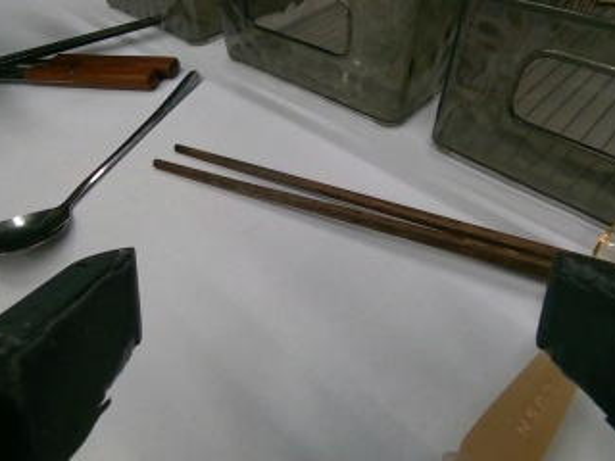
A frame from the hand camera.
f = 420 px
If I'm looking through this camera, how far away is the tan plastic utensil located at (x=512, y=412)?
12.7 centimeters
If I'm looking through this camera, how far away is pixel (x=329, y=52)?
23.2 centimeters
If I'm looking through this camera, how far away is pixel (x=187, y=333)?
15.5 centimeters
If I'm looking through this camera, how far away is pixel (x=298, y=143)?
23.0 centimeters
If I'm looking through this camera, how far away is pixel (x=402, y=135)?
23.0 centimeters
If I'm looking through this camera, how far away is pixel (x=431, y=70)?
23.0 centimeters
